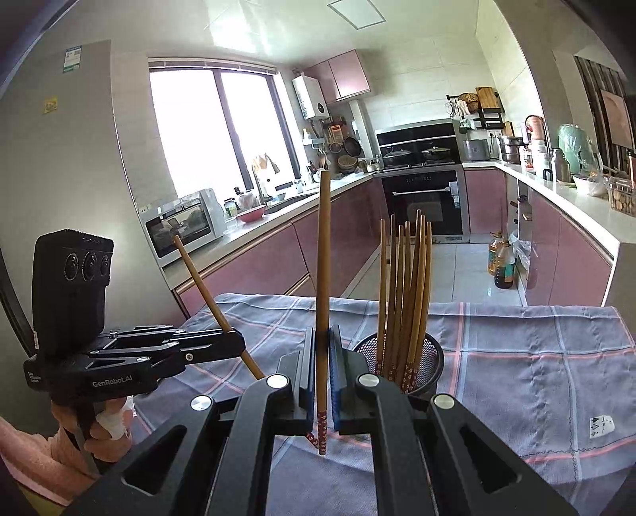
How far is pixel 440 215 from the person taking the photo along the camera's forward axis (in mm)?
2145

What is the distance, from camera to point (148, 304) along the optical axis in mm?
592

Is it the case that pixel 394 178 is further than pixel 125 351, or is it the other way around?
pixel 394 178

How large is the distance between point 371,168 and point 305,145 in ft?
2.537

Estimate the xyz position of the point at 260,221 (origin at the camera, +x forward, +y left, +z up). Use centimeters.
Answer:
(121.3, 30.0, 27.5)

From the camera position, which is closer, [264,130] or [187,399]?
[187,399]

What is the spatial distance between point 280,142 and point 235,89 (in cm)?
75.7

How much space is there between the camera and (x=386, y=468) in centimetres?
4.4

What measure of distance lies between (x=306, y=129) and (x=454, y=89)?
1742 millimetres

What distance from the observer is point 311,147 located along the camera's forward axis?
233.1 cm

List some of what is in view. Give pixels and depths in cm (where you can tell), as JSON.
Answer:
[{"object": "oven", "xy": [421, 199], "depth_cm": 215.7}, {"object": "black mesh holder", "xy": [427, 357]}, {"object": "grey-blue checked cloth", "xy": [537, 357]}]

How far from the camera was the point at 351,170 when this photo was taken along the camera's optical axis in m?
2.681

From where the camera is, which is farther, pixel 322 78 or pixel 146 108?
pixel 322 78

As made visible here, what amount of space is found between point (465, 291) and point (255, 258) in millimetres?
1414

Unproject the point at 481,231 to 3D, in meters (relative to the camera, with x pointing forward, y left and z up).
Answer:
(1.979, -1.579, 0.425)

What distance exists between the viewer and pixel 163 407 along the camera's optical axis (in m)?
0.315

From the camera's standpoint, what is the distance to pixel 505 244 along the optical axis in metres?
1.304

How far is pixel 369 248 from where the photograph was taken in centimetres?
223.6
